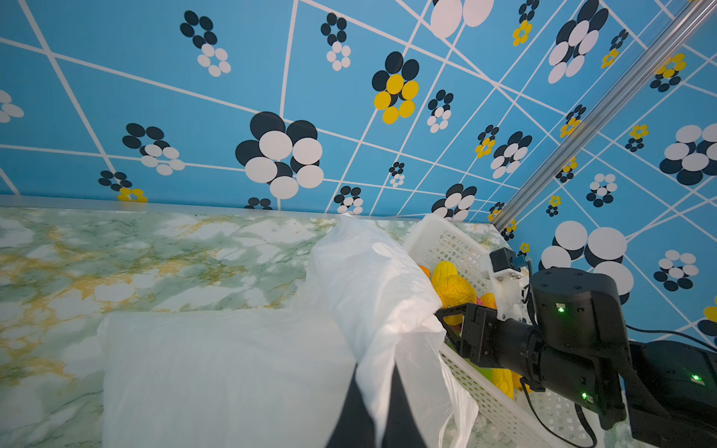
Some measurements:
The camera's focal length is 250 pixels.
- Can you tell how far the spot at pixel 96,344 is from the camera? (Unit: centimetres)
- 27.9 centimetres
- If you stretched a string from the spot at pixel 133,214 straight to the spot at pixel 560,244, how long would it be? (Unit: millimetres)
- 982 millimetres
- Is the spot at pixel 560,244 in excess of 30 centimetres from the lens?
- Yes
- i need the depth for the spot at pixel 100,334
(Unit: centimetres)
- 27.5 centimetres
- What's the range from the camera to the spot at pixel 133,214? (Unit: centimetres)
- 39.1 centimetres
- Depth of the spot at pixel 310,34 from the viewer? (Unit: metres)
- 0.356 metres
